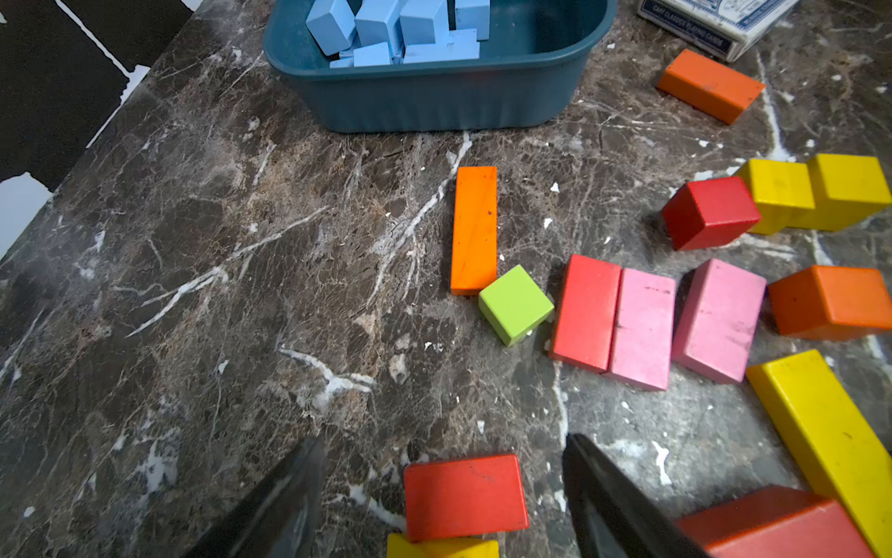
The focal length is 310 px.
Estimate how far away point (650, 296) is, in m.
0.180
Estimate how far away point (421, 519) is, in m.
0.155
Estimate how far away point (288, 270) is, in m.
0.233
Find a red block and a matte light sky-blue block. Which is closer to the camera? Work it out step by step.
Red block: at (711, 212), depth ≈ 17.8 cm
Matte light sky-blue block: at (472, 18), depth ≈ 27.8 cm
Compare the depths: 17.8 < 27.8
Closer to the camera: red block
